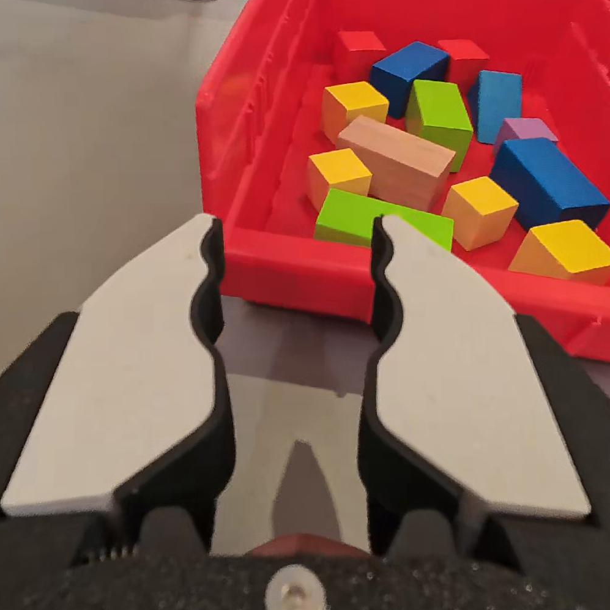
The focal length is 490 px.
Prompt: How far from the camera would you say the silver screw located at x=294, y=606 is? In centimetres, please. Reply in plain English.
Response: The silver screw located at x=294, y=606 is at a depth of 5.6cm.

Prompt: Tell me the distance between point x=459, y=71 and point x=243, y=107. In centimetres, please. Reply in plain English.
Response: The vector from point x=459, y=71 to point x=243, y=107 has a length of 22.9cm.

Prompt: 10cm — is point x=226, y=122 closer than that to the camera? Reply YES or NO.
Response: NO.

